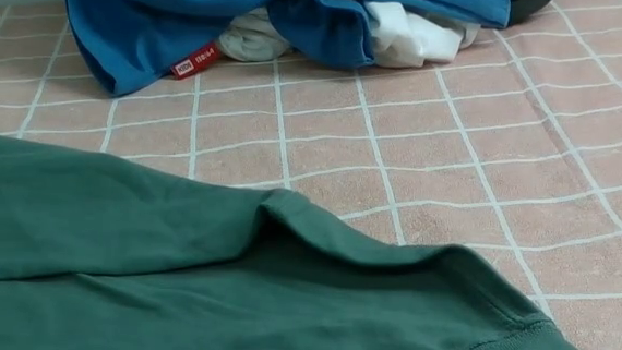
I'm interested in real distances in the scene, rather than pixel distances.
**Measure the straight-line distance from the spot at pixel 81,115 to the spot at pixel 308,130. Tell me briefly.**
Best guess: 13.5 cm.

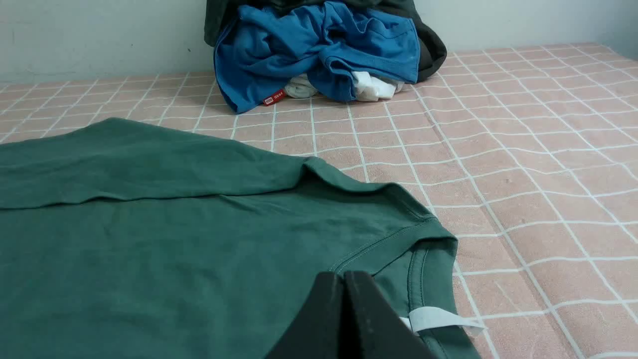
**Measure the straight-line distance from the spot at pixel 384,86 to the spot at pixel 140,311. Tell me briefly.**
Best guess: 40.7 cm.

